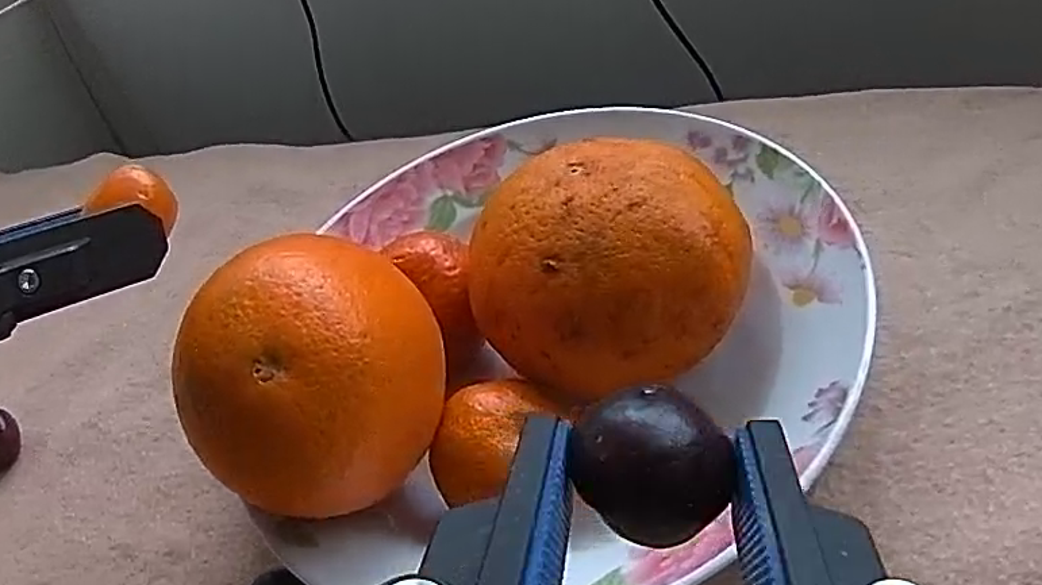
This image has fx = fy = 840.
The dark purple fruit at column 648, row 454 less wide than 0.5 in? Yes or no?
No.

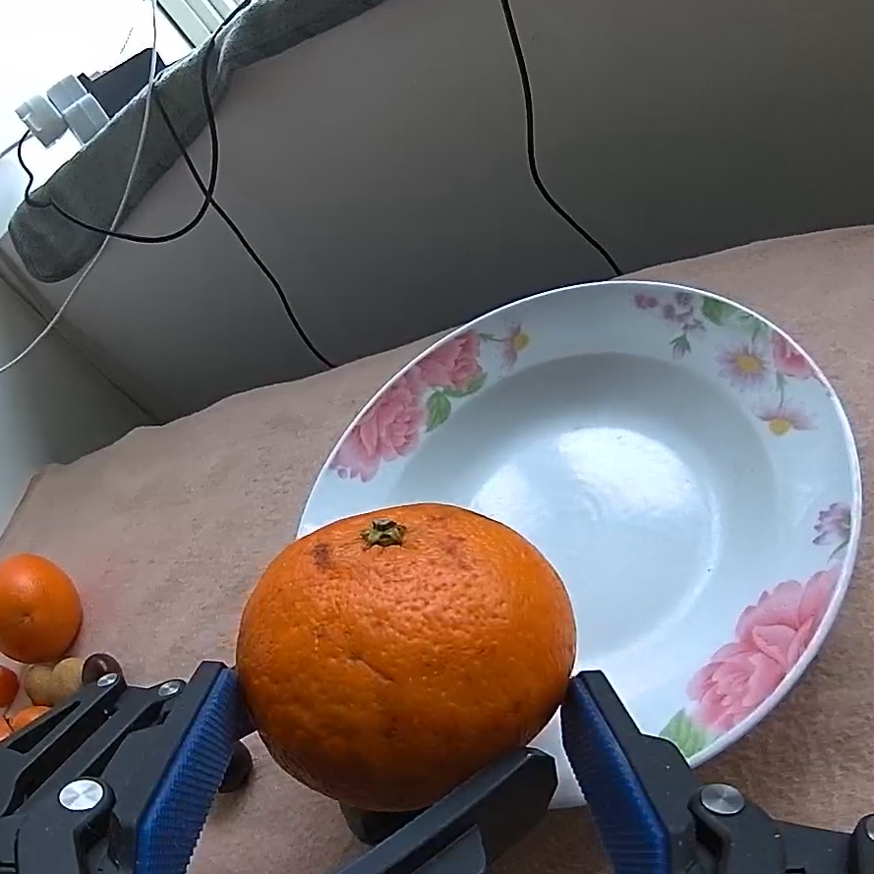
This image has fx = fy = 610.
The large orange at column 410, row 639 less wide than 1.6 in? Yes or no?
No.

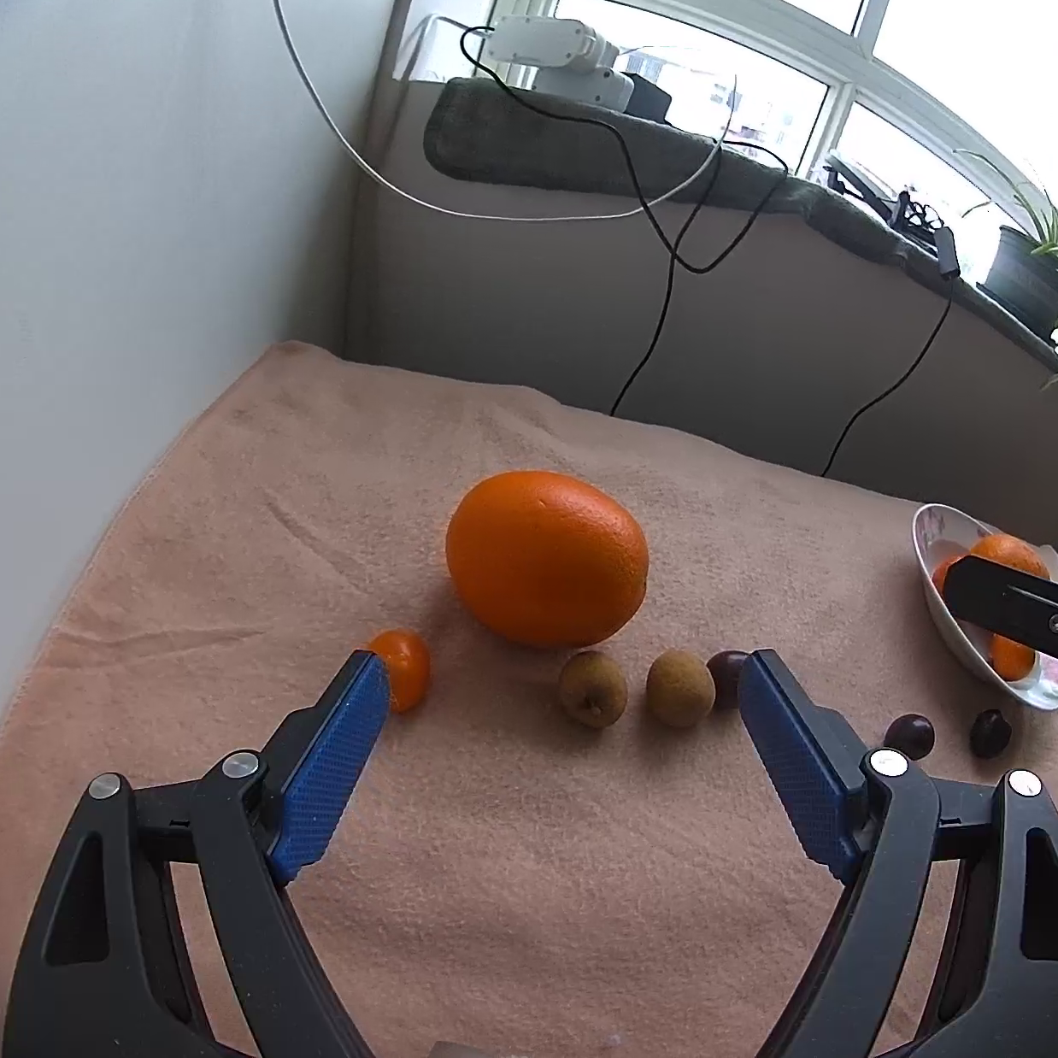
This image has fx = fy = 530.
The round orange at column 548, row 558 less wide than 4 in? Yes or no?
Yes.

